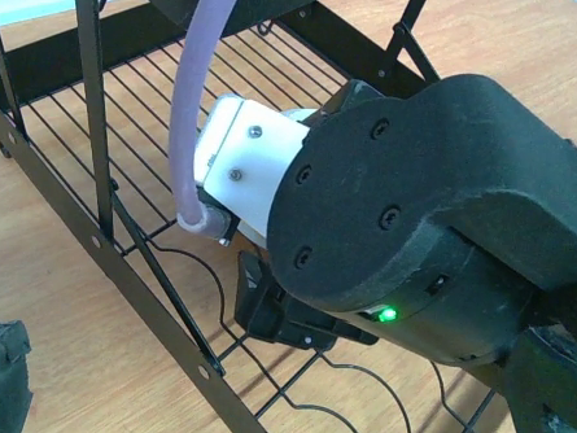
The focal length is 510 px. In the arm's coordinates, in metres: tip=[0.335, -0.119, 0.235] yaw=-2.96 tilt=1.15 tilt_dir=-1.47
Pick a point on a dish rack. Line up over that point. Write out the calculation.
Dish rack: pixel (58, 106)
Where the gripper would land: below the image
Gap right in the image ≈ -0.137 m
Gap up in the image ≈ 0.270 m
Image right, in the arm's axes = (cos(yaw), sin(yaw)) = (cos(-2.96), sin(-2.96)) = (-0.984, -0.181)
Image up, in the arm's axes = (-sin(yaw), cos(yaw)) = (0.181, -0.984)
Move = gap right × image right + gap up × image up = -0.137 × (-0.984, -0.181) + 0.270 × (0.181, -0.984) = (0.184, -0.241) m
Goal = tip + move = (0.335, -0.119) + (0.184, -0.241) = (0.519, -0.360) m
Distance to move = √(0.184² + (-0.241)²) = 0.303 m
Lined up to begin with (within 0.02 m)? 0.303 ≥ 0.02, so no
